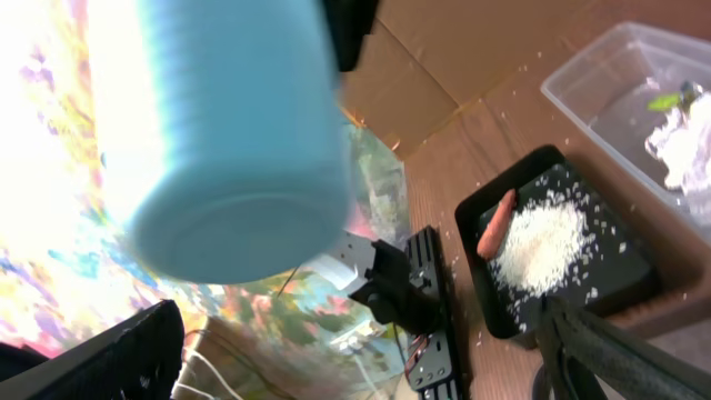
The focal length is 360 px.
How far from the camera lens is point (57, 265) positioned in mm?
1373

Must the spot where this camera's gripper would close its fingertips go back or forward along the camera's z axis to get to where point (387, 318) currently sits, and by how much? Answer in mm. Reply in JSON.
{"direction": "forward", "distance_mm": 392}

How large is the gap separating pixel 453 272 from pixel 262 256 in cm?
54.2

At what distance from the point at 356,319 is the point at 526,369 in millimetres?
1093

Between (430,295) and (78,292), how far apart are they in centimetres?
155.3

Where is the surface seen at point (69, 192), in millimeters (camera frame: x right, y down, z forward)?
(-932, -18, 1176)

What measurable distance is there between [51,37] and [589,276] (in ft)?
4.110

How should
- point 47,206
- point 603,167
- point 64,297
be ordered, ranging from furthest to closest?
point 64,297 → point 47,206 → point 603,167

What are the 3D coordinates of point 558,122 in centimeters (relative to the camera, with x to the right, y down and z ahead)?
(35.5, -13.0, 61.7)

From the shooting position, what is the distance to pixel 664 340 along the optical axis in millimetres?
326

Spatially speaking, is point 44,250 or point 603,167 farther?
point 44,250

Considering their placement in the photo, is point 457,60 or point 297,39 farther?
point 457,60

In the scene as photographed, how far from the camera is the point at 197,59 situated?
7.8 centimetres

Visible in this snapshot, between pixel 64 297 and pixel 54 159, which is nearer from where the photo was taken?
pixel 54 159

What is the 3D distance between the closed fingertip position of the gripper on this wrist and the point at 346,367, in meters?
1.713

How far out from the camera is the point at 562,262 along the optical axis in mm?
448

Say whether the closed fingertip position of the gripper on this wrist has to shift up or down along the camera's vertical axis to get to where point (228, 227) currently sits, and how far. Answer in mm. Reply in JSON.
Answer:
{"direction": "up", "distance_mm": 29}

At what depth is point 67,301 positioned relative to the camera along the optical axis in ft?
4.897

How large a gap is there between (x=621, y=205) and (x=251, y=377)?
62.60 inches

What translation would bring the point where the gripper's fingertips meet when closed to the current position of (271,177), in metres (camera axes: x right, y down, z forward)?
(-0.016, -0.039, -0.022)

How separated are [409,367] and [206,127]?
51.1cm

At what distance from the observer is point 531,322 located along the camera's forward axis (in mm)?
433

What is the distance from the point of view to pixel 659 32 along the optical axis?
43.5 centimetres

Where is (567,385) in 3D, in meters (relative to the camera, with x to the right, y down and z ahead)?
(0.048, 0.042, 0.080)

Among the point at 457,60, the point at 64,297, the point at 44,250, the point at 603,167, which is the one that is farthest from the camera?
the point at 64,297

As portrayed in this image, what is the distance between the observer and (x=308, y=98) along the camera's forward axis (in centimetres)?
8.7

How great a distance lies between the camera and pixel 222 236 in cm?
8.0
